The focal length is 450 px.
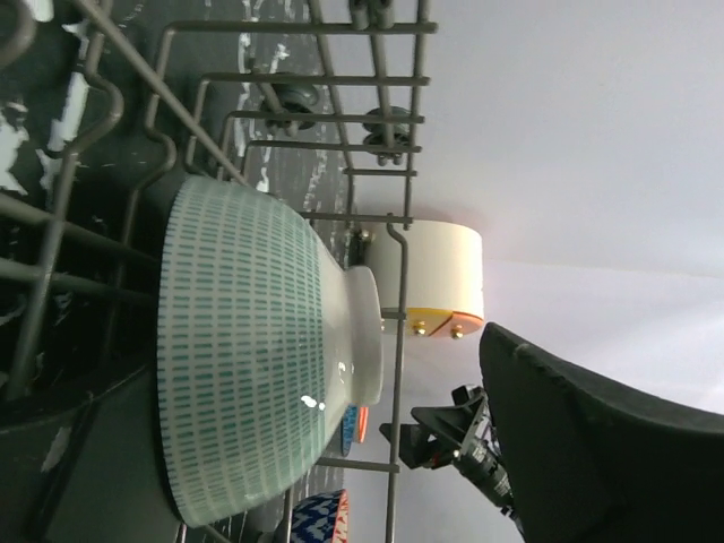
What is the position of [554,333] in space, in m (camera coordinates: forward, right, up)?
(0.941, 0.429, -0.125)

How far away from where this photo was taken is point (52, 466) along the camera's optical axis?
0.224ft

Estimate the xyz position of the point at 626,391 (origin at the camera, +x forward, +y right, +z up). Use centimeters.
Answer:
(8.9, 5.5, -2.4)

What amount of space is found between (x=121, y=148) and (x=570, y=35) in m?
0.417

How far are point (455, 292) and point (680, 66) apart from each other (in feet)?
1.414

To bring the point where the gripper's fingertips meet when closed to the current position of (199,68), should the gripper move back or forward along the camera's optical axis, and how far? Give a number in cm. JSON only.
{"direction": "forward", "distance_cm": 4.0}

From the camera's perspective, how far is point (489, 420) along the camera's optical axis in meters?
0.631

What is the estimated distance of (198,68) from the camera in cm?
18.8

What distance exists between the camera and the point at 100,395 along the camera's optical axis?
0.084 metres

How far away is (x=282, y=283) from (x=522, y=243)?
2.853 ft

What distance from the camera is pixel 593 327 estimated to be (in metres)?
0.936

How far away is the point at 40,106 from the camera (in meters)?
0.108

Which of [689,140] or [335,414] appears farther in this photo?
[689,140]

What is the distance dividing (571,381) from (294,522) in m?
0.267

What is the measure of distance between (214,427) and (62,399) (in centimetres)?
3.3

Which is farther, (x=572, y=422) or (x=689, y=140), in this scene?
(x=689, y=140)

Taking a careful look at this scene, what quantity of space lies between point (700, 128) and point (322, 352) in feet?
1.962

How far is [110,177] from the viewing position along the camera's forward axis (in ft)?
0.448

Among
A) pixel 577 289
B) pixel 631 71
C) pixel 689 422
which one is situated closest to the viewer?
pixel 689 422

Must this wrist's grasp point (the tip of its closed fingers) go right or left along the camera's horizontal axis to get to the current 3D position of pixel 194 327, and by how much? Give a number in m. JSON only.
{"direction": "left", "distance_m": 0.036}

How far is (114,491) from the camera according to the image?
8.6 centimetres

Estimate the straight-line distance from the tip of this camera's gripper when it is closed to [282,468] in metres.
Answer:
0.049

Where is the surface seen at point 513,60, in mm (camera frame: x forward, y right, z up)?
(435, 157, 212)

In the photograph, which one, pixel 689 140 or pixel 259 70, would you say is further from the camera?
pixel 689 140

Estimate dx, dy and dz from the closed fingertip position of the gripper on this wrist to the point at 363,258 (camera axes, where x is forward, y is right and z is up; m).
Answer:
(0.696, 0.021, 0.049)

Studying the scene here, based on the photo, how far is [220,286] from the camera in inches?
4.31

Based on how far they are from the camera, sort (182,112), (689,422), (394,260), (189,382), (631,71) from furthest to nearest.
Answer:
(394,260)
(631,71)
(182,112)
(189,382)
(689,422)
